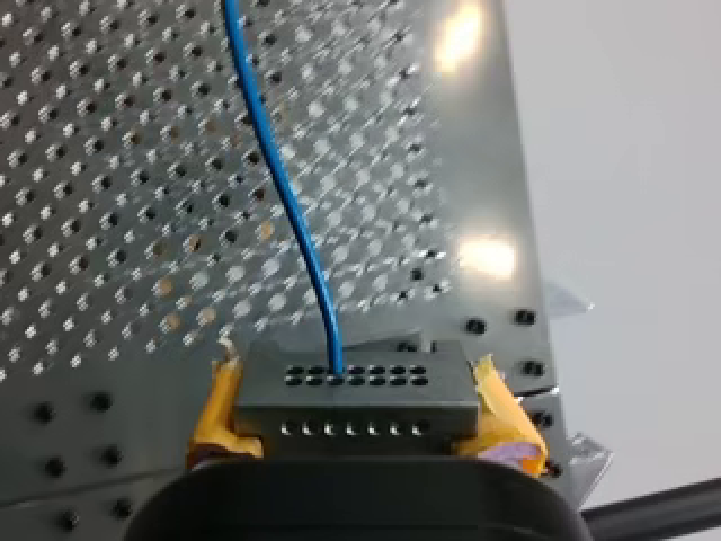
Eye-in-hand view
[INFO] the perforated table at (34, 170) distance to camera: 0.360 meters
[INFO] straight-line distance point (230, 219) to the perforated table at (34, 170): 0.105 meters
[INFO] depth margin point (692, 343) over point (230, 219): 0.064 meters
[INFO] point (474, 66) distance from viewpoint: 0.387 meters
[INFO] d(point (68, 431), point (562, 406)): 0.279 meters
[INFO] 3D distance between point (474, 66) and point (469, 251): 0.103 meters
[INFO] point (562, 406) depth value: 0.399 meters
